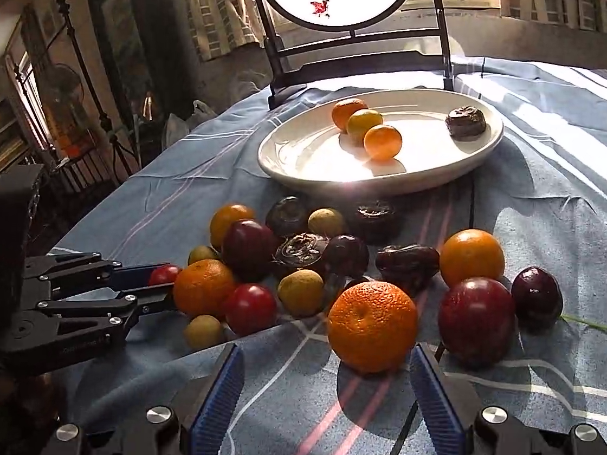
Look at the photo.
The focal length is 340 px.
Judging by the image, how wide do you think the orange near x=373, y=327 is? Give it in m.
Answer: It measures about 0.043 metres.
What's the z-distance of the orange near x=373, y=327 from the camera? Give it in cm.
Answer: 14.5 centimetres from the camera.
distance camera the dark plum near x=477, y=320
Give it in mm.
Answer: The dark plum near x=477, y=320 sits about 134 millimetres away.
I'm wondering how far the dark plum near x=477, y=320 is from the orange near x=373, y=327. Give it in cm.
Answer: Around 4.6 centimetres, point to point.
